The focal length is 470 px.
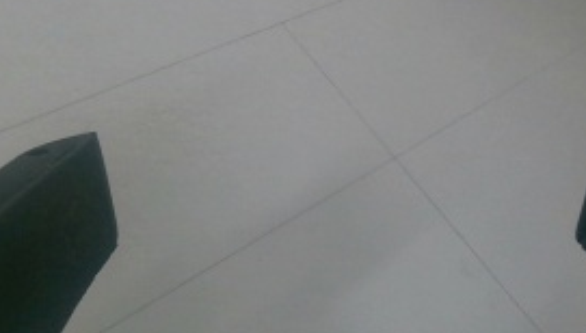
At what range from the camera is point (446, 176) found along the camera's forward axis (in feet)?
0.69

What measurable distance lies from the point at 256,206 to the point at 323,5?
125 millimetres

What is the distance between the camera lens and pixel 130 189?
0.616 ft

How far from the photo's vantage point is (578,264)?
19.8cm

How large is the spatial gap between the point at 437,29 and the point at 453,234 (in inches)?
4.80

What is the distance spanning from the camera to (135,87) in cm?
21.3

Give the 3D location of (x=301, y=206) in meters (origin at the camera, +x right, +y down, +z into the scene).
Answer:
(0.004, 0.017, 0.194)

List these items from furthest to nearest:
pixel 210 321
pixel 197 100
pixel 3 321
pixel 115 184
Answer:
pixel 197 100 > pixel 115 184 > pixel 210 321 > pixel 3 321

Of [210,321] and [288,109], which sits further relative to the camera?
[288,109]

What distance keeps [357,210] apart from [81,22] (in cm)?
15.6

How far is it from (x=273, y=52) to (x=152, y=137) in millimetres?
74

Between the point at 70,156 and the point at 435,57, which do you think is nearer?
the point at 70,156

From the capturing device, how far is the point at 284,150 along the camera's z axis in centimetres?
20.6

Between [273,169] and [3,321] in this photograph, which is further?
[273,169]

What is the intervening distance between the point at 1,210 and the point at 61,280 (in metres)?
0.02

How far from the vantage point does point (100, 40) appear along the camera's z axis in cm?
22.3

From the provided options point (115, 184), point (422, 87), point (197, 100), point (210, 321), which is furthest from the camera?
point (422, 87)

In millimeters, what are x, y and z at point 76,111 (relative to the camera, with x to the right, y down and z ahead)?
(-91, -23, 202)

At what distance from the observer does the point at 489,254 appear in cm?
19.5

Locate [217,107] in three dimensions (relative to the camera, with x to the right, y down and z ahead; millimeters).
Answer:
(-34, -26, 213)

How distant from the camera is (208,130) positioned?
206 millimetres

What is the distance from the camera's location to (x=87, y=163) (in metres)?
0.08

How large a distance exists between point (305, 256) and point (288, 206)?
2.2cm
